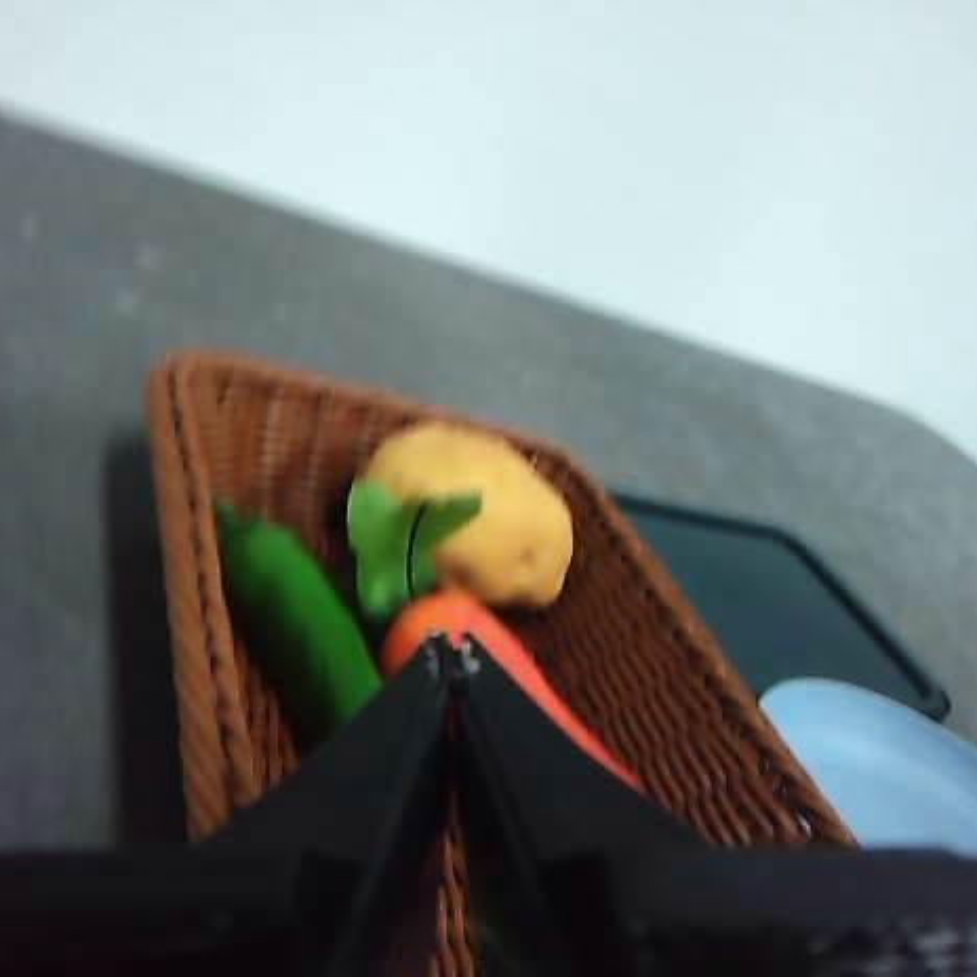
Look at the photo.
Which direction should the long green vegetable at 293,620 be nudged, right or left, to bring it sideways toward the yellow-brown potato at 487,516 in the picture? right
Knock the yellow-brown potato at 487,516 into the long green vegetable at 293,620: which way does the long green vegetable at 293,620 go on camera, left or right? left
